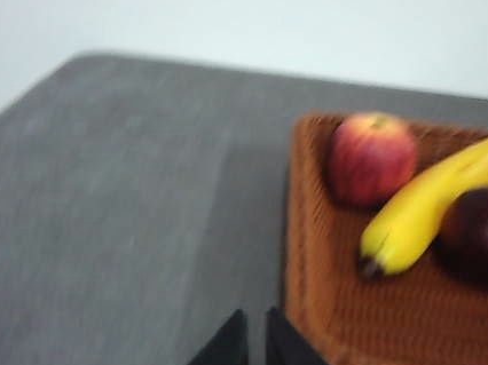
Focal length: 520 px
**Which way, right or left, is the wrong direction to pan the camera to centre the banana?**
left

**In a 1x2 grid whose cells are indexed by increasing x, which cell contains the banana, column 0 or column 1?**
column 1

